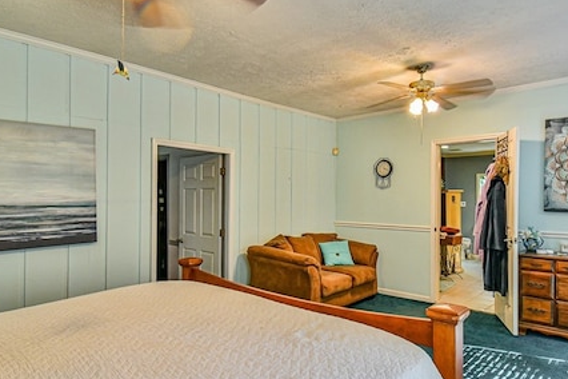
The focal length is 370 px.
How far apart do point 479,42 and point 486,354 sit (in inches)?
101

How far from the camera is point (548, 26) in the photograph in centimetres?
248

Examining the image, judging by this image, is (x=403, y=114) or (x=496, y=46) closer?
(x=496, y=46)

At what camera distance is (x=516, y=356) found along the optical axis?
3.04 metres

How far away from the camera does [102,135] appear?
325cm

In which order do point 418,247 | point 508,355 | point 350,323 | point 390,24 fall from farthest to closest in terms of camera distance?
point 418,247 → point 508,355 → point 390,24 → point 350,323

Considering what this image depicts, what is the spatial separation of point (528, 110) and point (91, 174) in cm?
432

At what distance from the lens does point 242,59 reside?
10.6 ft

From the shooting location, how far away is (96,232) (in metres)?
3.20

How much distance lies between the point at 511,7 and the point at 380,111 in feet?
9.08

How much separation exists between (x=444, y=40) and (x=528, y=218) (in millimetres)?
2313

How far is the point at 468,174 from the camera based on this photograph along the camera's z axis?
8721 millimetres

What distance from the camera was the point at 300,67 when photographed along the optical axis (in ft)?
11.1

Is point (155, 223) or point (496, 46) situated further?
point (155, 223)

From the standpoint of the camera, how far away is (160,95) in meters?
3.66

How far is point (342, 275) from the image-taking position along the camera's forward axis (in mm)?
4227

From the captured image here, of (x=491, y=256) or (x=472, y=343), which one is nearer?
(x=472, y=343)

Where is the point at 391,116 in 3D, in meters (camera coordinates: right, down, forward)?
(1.47, -0.98, 5.04)

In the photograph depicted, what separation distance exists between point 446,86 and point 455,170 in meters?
6.05

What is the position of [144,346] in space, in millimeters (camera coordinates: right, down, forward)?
(-543, 616, 1491)

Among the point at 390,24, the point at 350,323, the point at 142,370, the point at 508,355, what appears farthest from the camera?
the point at 508,355

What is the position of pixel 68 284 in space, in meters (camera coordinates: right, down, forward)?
(-1.70, 0.76, 3.06)

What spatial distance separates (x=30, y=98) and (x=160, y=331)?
7.36 ft
